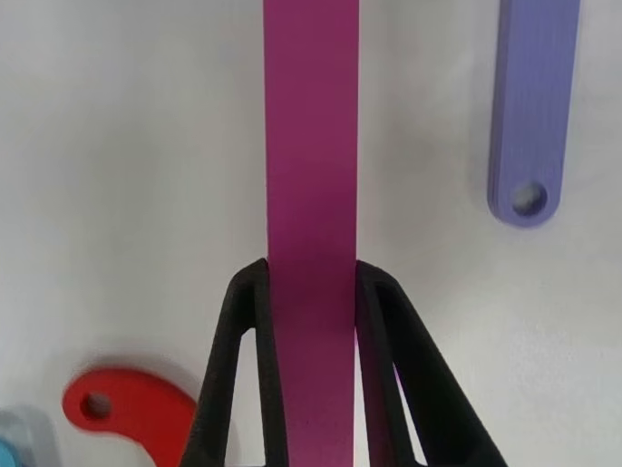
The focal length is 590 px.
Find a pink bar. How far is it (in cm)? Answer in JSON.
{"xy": [315, 213], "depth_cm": 11.7}
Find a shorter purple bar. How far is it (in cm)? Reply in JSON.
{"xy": [540, 71], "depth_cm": 15.3}
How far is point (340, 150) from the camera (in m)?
0.113
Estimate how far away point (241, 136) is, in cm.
16.3
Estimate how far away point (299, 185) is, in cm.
11.5
